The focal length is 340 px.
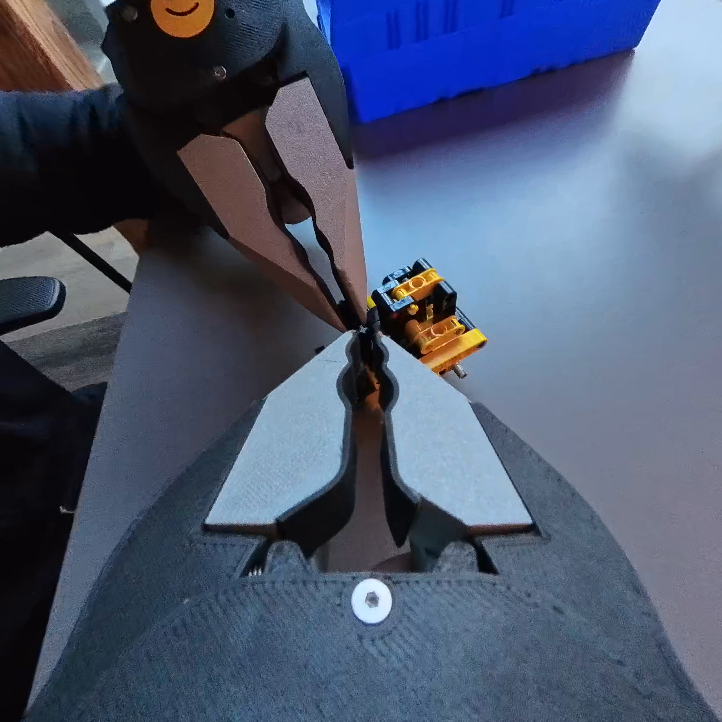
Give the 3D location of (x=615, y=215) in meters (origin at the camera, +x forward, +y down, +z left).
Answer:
(0.225, -0.097, -0.172)

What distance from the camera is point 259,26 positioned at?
0.140 meters

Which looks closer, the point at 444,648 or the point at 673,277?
the point at 444,648

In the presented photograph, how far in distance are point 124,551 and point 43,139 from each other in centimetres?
38.5

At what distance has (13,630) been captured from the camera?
0.245m

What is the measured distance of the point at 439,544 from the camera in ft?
0.219

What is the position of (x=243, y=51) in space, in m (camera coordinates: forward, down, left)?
(0.140, -0.124, 0.047)

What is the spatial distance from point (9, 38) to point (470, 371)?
1098 millimetres

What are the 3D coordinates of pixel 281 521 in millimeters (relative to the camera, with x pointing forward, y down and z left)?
(64, 31, 15)

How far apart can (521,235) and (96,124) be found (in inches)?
13.43

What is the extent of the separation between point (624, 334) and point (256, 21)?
0.748ft

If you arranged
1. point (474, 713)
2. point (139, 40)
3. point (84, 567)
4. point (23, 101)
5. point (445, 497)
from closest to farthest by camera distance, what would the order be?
1. point (474, 713)
2. point (445, 497)
3. point (139, 40)
4. point (84, 567)
5. point (23, 101)

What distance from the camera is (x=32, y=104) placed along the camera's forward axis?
11.48 inches

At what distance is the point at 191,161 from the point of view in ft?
0.477

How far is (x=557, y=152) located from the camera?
10.49 inches

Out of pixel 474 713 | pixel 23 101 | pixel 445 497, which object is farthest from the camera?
pixel 23 101

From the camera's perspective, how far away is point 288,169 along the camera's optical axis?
14.4cm

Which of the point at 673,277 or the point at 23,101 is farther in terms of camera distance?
the point at 23,101

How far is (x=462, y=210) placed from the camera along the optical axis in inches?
10.06

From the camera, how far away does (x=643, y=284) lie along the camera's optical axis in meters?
0.196

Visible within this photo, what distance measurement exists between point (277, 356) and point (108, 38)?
0.157 m

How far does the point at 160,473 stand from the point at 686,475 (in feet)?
0.879

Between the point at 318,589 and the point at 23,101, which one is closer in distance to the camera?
the point at 318,589
